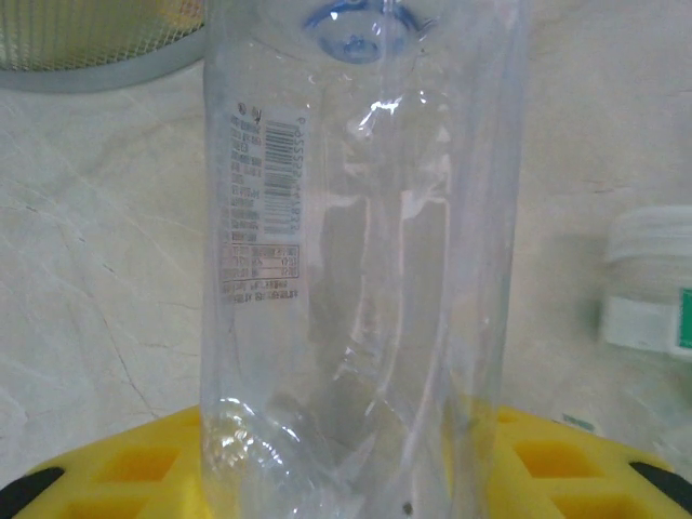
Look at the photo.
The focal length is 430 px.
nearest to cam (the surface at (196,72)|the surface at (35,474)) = the surface at (35,474)
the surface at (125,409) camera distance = 161 millimetres
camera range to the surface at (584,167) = 182 millimetres
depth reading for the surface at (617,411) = 171 millimetres
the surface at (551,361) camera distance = 172 millimetres
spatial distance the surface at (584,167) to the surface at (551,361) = 85 millimetres
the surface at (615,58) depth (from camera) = 189 millimetres
